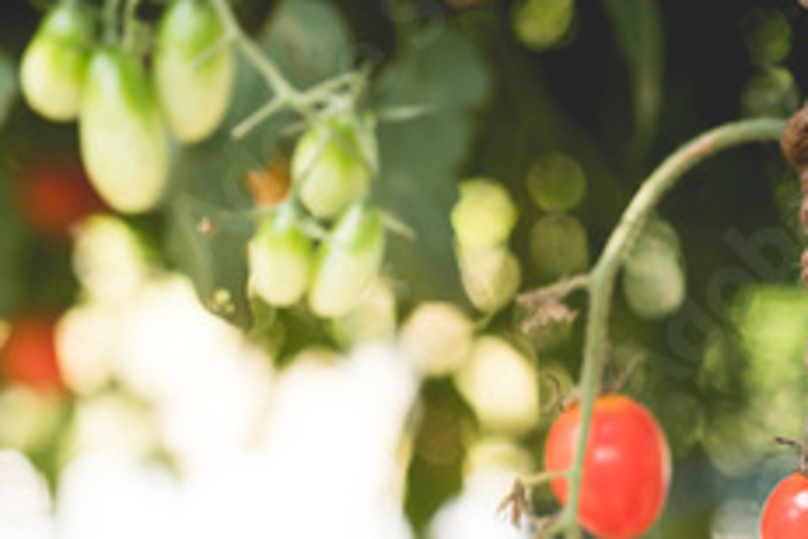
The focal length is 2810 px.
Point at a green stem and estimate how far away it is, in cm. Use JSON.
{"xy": [599, 334], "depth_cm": 59.0}
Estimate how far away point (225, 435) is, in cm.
96.3
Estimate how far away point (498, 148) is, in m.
0.850
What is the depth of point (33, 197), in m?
0.845
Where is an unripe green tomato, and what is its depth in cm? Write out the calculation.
Location: (124, 134)
Edge pixels: (110, 50), (134, 211)
Size in pixels = sqrt((134 - 110)^2 + (211 - 50)^2) = 163 px
True size: about 3.9 cm
Depth = focal length * true size / size in pixels = 2810 * 3.9 / 163 = 67.2 cm
